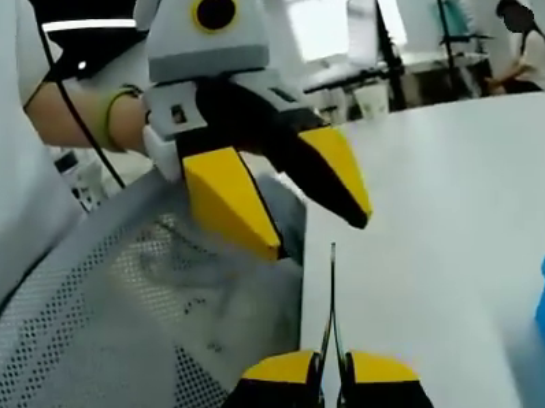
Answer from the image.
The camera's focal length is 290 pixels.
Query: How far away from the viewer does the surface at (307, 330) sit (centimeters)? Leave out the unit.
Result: 20.5
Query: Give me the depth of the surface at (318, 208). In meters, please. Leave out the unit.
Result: 0.357
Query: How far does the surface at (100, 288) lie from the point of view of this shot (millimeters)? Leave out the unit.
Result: 163
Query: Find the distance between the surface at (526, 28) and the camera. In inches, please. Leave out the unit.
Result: 40.4
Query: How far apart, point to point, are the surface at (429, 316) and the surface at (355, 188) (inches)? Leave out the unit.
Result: 5.1
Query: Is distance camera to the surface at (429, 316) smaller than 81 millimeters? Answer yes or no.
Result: no
